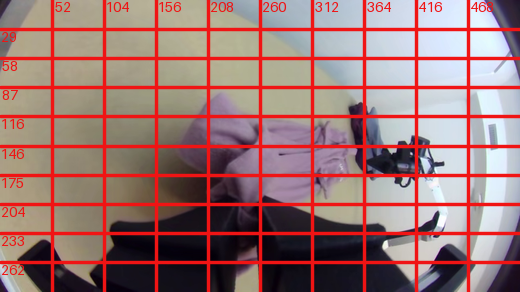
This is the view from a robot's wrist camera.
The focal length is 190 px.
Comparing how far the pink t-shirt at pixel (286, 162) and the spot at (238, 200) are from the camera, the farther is the pink t-shirt at pixel (286, 162).
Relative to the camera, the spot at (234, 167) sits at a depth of 0.096 metres.
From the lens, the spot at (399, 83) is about 0.761 metres away.
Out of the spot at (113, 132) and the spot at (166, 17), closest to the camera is the spot at (113, 132).
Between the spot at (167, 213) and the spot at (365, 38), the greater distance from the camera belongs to the spot at (365, 38).
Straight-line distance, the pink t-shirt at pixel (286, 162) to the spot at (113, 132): 0.272 metres.
